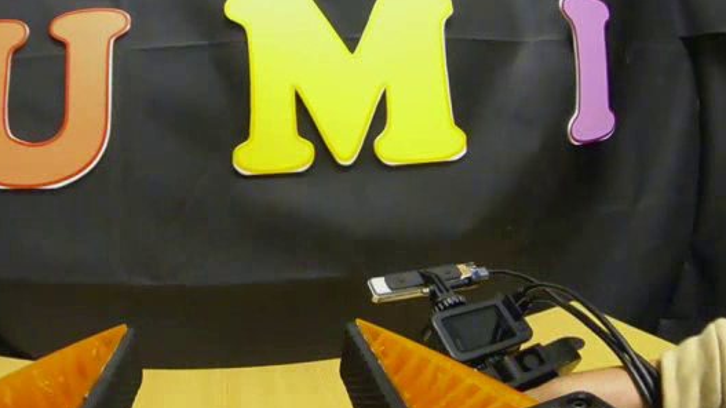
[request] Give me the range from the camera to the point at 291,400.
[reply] 55.8 centimetres
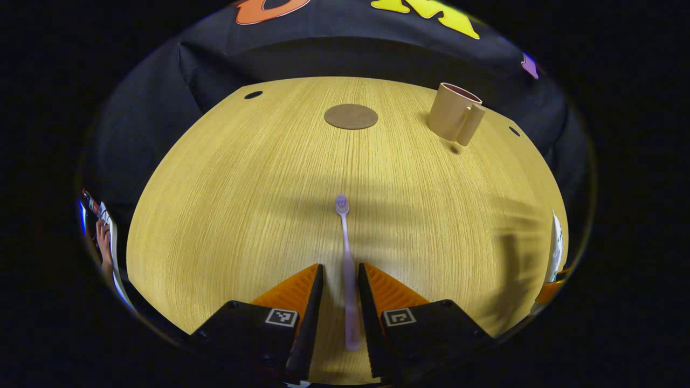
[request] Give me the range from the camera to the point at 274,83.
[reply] 36.6 centimetres
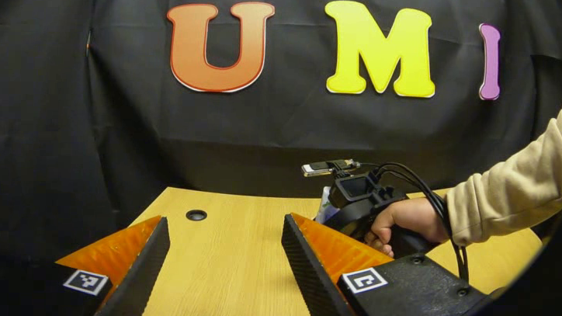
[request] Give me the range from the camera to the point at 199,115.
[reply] 61.8 centimetres
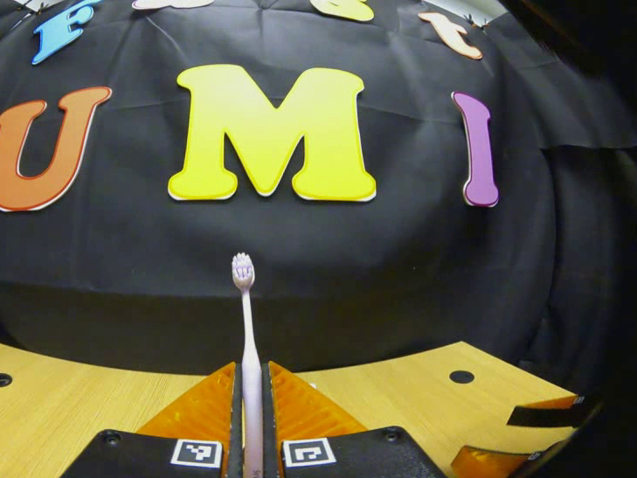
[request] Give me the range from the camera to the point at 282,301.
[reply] 44.7 centimetres
